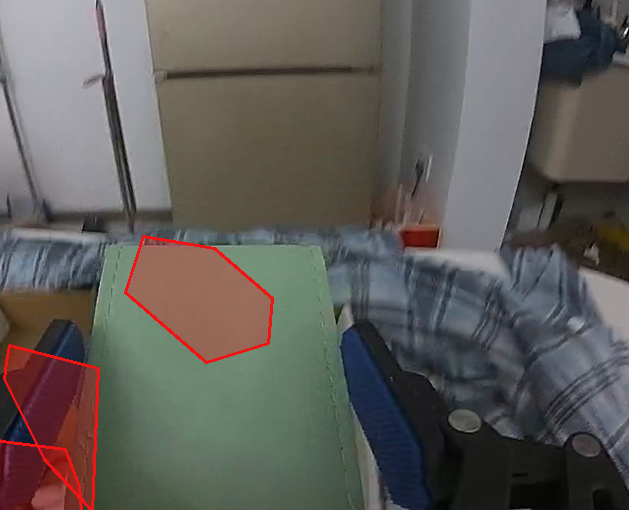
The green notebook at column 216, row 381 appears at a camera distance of 11.4 centimeters.
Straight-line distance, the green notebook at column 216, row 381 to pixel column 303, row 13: 94.8 centimeters.
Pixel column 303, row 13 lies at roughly 89.0 centimeters from the camera.
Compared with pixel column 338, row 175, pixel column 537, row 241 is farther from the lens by 64.1 centimeters.
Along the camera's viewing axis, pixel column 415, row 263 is 32.7 centimeters out.
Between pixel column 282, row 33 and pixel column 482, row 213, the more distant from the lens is pixel column 482, row 213.
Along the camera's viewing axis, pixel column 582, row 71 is 105.2 centimeters out.
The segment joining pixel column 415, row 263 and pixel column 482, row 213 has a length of 112.8 centimeters.
